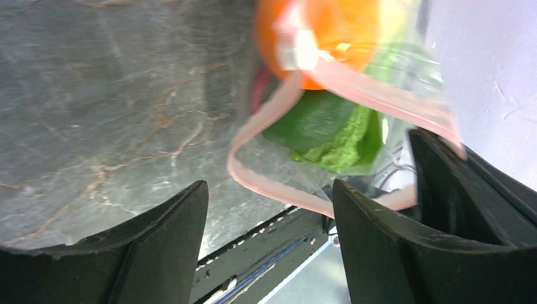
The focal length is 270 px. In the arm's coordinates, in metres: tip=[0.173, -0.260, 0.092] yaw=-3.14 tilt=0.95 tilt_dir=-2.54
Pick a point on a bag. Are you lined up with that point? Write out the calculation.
Bag: at (310, 53)
Going straight down, the gripper lands at: (181, 149)
Offset right in the image ≈ 0.010 m
Offset up in the image ≈ 0.068 m
Image right, in the arm's axes = (cos(yaw), sin(yaw)) = (cos(-3.14), sin(-3.14)) = (-1.000, -0.002)
Image up, in the arm's axes = (-sin(yaw), cos(yaw)) = (0.002, -1.000)
Move = offset right × image right + offset up × image up = 0.010 × (-1.000, -0.002) + 0.068 × (0.002, -1.000) = (-0.010, -0.068) m
Goal = tip + move = (0.173, -0.260) + (-0.010, -0.068) = (0.163, -0.328) m
Distance to move = √((-0.010)² + (-0.068)²) = 0.069 m
Lined up (within 0.02 m)? 0.069 ≥ 0.02, so no
